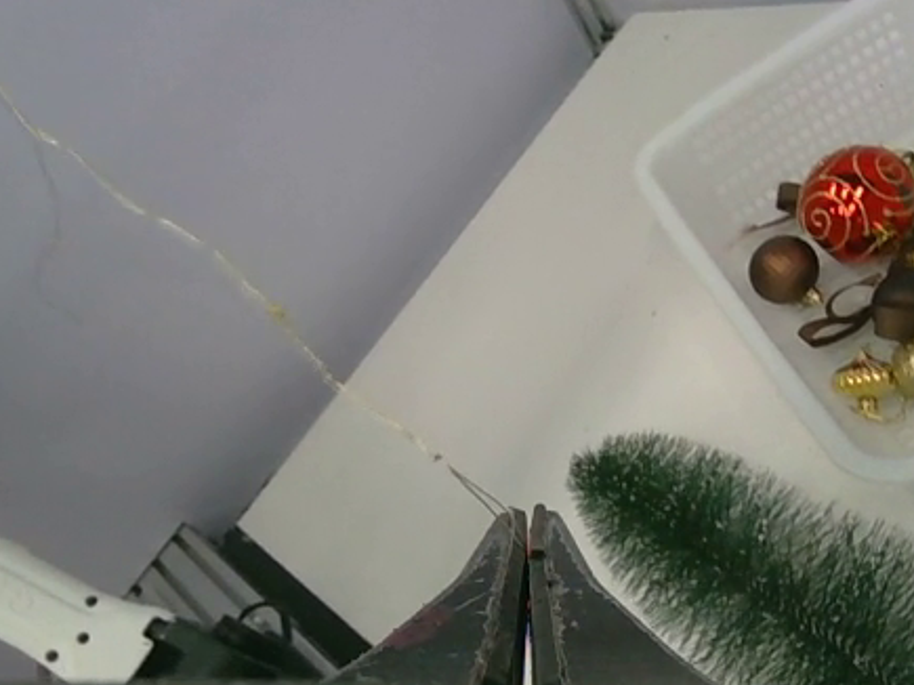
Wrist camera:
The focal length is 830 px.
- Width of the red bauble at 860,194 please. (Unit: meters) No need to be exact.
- Best guess: 0.07 meters.
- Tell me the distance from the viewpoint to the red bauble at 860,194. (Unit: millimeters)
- 518 millimeters.
